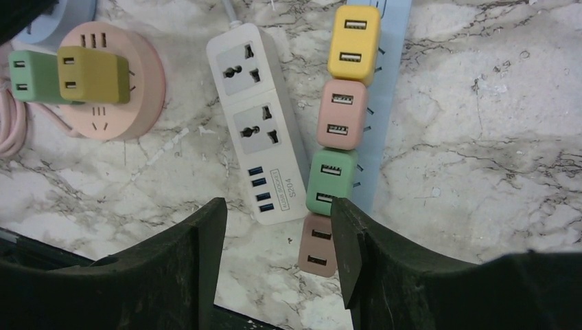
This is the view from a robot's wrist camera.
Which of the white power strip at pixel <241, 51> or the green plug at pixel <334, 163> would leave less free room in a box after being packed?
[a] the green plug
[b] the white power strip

b

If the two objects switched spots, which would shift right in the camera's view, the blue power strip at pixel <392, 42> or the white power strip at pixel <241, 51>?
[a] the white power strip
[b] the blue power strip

a

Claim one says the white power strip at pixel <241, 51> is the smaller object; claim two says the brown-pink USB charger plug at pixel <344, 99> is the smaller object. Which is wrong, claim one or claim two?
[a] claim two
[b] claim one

b

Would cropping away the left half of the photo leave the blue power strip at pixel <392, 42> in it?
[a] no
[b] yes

b

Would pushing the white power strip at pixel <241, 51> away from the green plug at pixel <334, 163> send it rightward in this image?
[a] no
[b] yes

a

